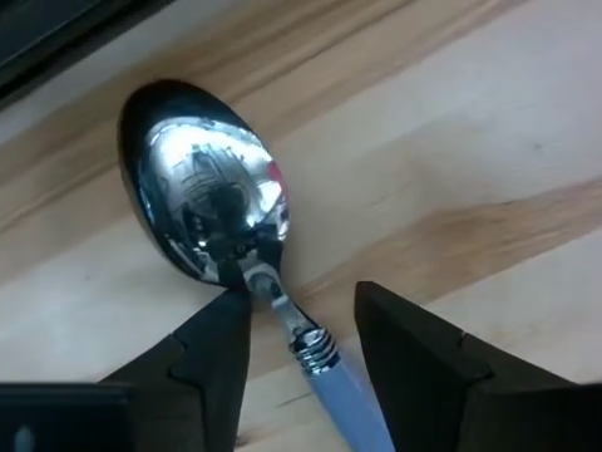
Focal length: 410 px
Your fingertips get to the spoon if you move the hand 2 cm to the left, 4 cm up and 2 cm back.
